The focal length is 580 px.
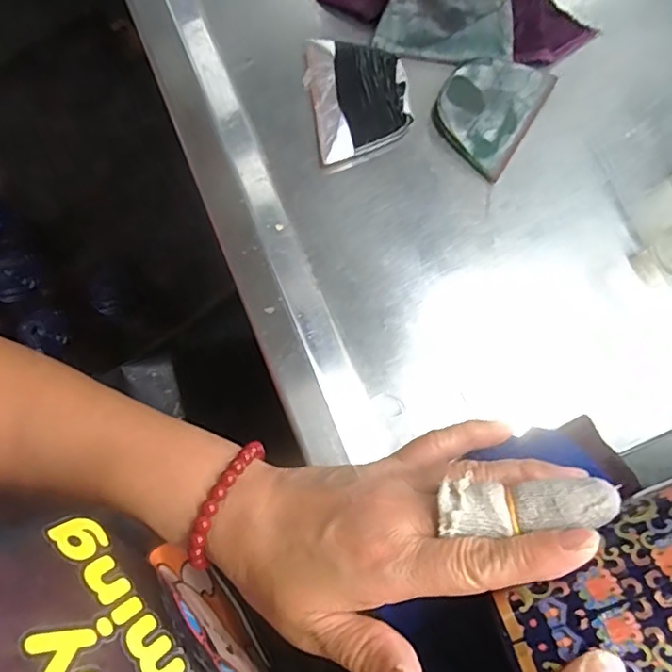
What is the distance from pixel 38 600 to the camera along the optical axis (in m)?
0.18

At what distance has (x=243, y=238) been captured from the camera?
0.35 meters

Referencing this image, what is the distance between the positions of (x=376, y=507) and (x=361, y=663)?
0.194 feet

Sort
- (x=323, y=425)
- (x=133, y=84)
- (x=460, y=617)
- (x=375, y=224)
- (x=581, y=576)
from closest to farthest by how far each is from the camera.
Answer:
1. (x=581, y=576)
2. (x=323, y=425)
3. (x=375, y=224)
4. (x=460, y=617)
5. (x=133, y=84)

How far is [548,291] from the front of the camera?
0.35 m

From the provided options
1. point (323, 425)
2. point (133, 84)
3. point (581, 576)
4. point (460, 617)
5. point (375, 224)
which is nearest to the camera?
point (581, 576)

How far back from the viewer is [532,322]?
348 mm

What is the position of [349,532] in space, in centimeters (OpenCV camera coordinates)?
(0.5, 8.1, 23.3)

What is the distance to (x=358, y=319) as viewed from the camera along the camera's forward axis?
0.34 m

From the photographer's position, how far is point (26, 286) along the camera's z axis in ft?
2.69

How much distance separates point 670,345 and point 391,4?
272mm

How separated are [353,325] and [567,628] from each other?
0.19 meters

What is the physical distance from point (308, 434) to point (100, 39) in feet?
3.30

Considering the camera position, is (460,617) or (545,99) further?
(460,617)

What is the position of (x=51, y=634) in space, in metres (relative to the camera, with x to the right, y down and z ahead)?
(-0.092, 0.097, 0.183)

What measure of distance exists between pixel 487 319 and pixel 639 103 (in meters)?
0.18

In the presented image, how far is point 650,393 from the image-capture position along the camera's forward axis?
33.7 centimetres

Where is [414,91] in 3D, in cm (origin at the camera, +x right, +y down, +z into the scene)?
(4.9, -15.2, 37.6)

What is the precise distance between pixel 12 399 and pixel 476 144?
29.9cm

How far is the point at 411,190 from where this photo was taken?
1.201ft

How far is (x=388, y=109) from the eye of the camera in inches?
14.72

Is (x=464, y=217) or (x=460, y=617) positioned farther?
(x=460, y=617)

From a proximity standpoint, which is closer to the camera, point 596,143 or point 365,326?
point 365,326
